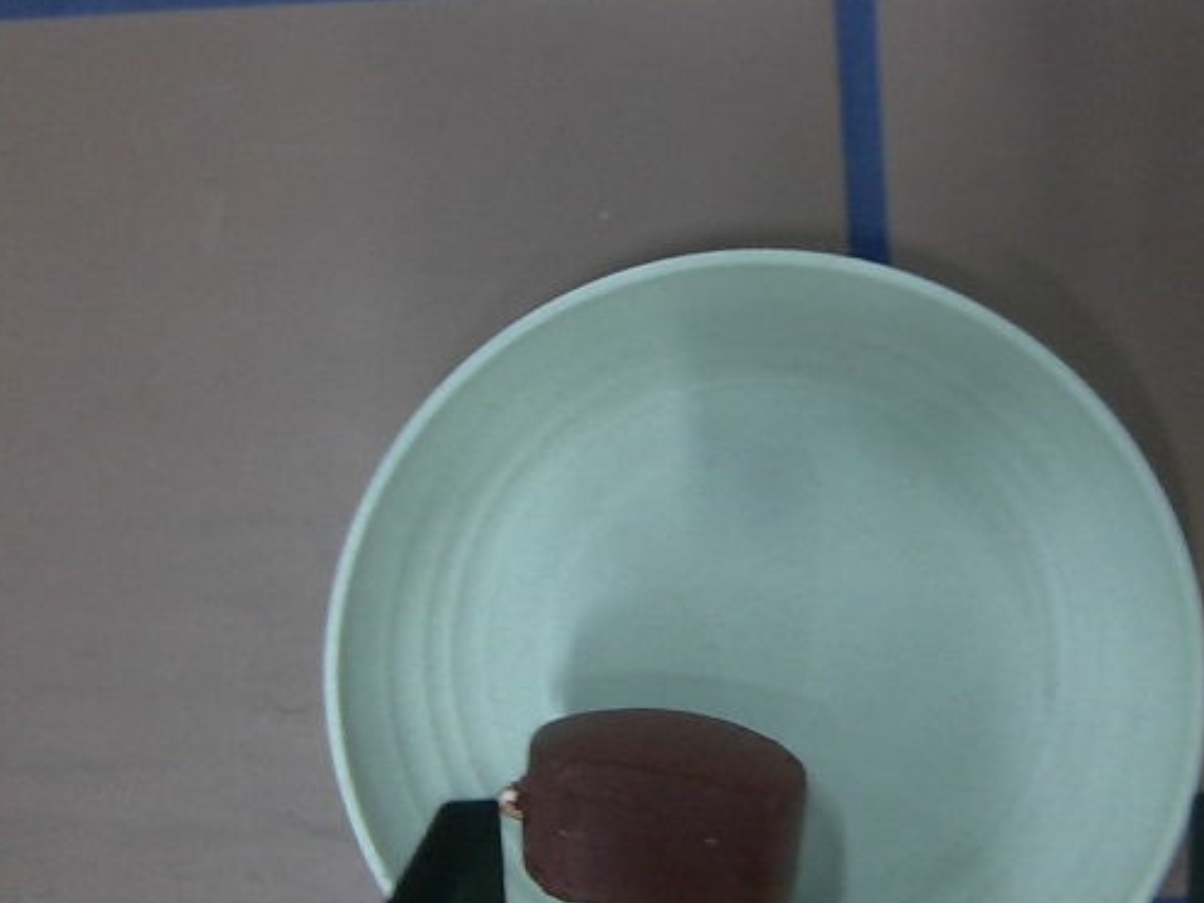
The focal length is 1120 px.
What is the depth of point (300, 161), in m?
0.27
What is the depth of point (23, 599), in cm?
28.2
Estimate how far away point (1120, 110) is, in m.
0.27
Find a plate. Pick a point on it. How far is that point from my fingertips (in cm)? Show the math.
Where the fingertips would meet: at (837, 821), depth ≈ 16.0 cm
Plate: at (784, 492), depth ≈ 27.4 cm
Forward = object depth - fingertip depth = 27.4 - 16.0 = 11.4 cm
Right of the fingertips ≈ -0.5 cm
Down from the fingertips ≈ -3.9 cm
Straight-line distance = sqrt(forward^2 + right^2 + down^2) = sqrt(11.4^2 + (-0.5)^2 + (-3.9)^2) = 12.1 cm
